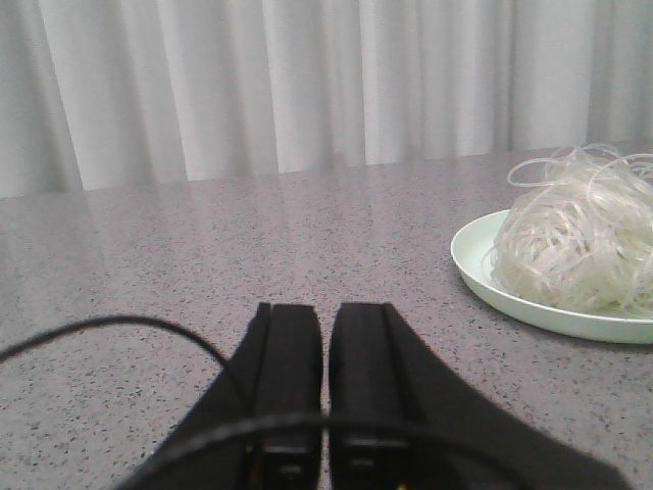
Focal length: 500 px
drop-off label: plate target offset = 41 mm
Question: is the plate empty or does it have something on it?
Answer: The plate has a pile of pale, stringy material on it.

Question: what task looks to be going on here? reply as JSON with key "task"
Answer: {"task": "unclear, possibly handling the translucent noodle-like strands on the plate"}

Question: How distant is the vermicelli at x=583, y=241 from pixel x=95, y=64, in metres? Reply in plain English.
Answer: Pixel x=95, y=64 and the vermicelli at x=583, y=241 are 0.633 m apart.

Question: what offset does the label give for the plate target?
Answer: The label gives a plate target offset of 41 mm.

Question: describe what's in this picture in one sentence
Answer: A dark gripper and a blurry black cable are in front of a speckled grey surface, with a pale green plate of translucent noodle-like strands on the right and a whitish curtain-like backdrop behind.

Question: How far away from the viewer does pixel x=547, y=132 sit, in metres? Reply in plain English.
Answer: Along the camera's viewing axis, pixel x=547, y=132 is 0.696 m out.

